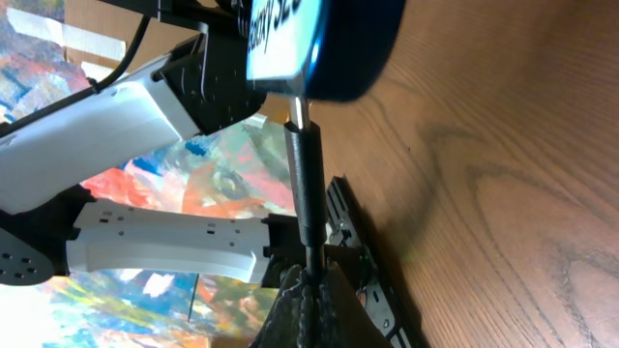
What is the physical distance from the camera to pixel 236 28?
0.657 ft

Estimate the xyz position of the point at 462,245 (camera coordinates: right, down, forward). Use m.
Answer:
(0.161, 0.075, 0.321)

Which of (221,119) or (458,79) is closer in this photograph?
(221,119)

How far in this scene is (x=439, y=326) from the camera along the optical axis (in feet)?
1.060

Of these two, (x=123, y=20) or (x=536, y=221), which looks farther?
(x=123, y=20)

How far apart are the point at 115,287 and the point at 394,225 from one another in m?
1.093

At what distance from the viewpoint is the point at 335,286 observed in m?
0.075

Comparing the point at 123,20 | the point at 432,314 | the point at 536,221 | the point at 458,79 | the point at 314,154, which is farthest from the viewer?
the point at 123,20

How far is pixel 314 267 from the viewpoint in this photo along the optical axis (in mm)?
86

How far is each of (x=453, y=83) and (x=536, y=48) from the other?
0.323ft

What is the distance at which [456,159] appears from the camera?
355mm

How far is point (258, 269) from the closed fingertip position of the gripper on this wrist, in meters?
0.267

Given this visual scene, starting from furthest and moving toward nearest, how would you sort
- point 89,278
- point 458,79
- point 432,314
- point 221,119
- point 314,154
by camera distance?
1. point 89,278
2. point 458,79
3. point 432,314
4. point 221,119
5. point 314,154

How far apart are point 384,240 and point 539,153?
0.224m

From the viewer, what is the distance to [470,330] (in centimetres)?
29.1

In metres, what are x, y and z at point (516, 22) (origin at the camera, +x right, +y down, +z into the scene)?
(0.217, -0.154, 0.320)

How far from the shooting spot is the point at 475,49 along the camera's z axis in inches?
14.35

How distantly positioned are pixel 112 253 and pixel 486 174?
378mm

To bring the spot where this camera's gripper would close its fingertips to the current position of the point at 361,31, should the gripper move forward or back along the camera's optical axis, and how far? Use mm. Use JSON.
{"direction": "back", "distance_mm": 63}

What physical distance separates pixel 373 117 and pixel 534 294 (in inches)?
14.26

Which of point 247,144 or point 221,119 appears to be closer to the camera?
point 221,119

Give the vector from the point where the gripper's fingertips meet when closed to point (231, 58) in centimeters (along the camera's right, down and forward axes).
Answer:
(-4.9, -11.0, 11.2)

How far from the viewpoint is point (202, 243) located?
0.332m

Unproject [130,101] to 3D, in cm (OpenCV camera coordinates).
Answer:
(-12.4, -5.0, 21.9)

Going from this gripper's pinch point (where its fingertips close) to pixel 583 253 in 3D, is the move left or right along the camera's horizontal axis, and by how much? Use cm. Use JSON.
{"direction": "right", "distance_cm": 20.0}

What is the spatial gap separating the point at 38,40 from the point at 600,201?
3.241 ft

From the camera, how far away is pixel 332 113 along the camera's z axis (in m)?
0.728
